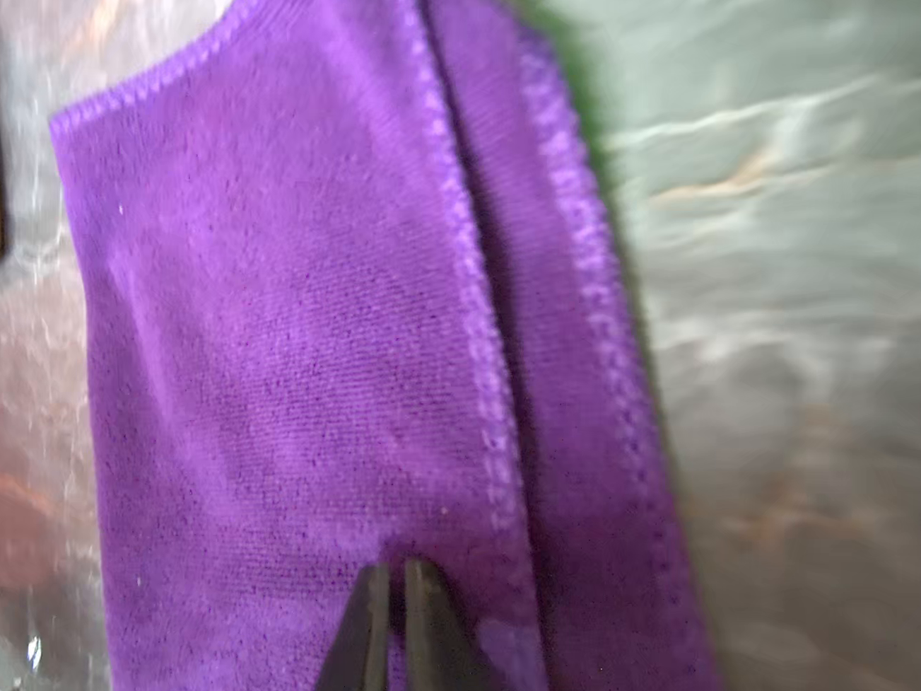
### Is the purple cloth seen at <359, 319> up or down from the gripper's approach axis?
Up.

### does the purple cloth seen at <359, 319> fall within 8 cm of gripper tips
Yes.

